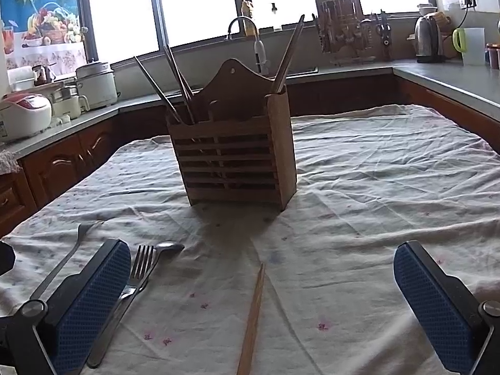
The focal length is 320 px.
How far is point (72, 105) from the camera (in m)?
1.57
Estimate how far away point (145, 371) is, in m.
0.17
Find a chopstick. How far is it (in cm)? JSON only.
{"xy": [243, 371], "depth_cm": 17.1}
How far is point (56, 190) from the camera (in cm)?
113.7
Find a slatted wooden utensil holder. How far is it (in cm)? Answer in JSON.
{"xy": [237, 155], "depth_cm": 38.1}
